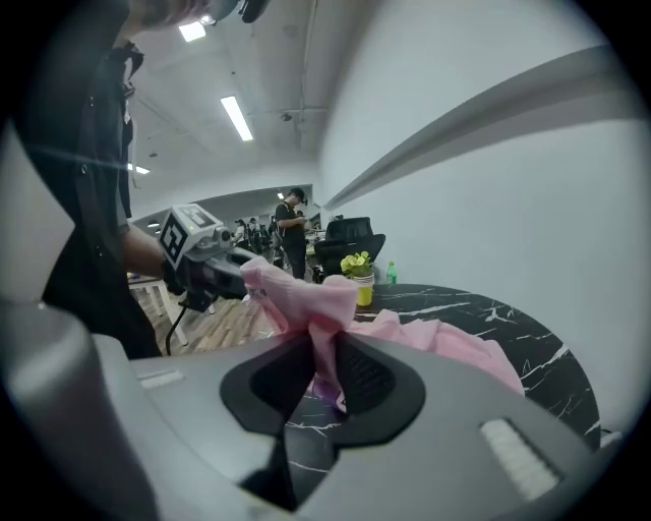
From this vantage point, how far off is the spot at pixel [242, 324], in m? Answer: 1.589
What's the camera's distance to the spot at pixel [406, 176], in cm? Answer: 102.5
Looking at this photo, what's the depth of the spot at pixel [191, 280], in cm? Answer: 17.9
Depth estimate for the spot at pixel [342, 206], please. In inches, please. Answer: 105.7
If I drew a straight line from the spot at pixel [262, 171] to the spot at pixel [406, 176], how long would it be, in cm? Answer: 358.6
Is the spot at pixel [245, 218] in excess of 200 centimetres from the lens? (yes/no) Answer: yes
